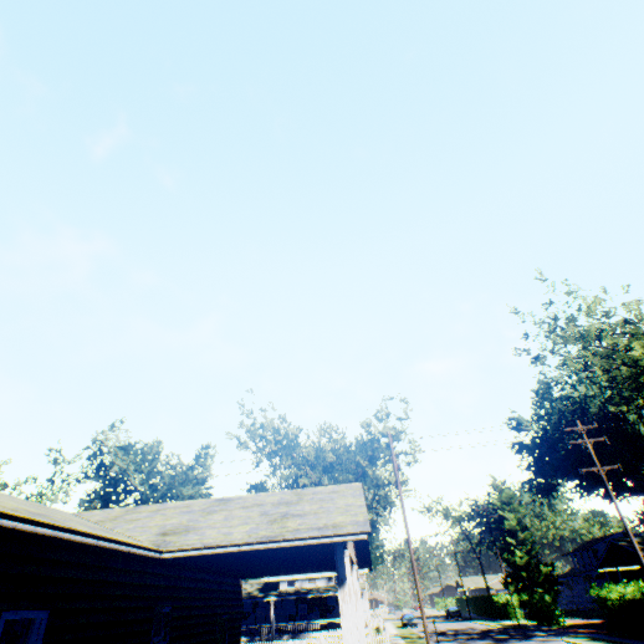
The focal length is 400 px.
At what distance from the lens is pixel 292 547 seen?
9.17m

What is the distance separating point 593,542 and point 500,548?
22.0 m

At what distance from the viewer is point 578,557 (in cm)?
7016

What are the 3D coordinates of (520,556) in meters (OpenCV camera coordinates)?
(27.92, 33.90, 56.18)

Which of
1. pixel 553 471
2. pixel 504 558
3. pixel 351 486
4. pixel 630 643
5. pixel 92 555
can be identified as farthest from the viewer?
pixel 553 471

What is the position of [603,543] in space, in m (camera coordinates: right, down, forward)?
(45.78, 37.04, 65.44)

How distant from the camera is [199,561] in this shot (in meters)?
10.1

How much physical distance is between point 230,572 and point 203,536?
6.38m

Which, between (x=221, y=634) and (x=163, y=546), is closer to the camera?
(x=163, y=546)

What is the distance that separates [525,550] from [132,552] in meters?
66.5

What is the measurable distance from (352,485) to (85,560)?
27.1ft

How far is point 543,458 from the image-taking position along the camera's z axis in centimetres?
7478

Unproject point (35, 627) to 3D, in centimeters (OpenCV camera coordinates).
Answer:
(-481, 517, 620)

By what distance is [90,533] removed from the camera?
19.1 feet

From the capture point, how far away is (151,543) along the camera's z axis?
8483 millimetres

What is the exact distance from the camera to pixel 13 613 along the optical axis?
566 centimetres

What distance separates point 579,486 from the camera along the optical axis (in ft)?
215

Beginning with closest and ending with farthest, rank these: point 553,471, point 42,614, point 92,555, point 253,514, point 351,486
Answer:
point 42,614 < point 92,555 < point 253,514 < point 351,486 < point 553,471

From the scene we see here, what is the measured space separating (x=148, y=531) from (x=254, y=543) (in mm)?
3674

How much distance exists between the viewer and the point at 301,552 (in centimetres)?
1013

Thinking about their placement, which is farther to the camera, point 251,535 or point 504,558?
point 504,558

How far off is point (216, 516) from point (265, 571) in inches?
207

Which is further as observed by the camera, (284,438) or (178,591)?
(284,438)
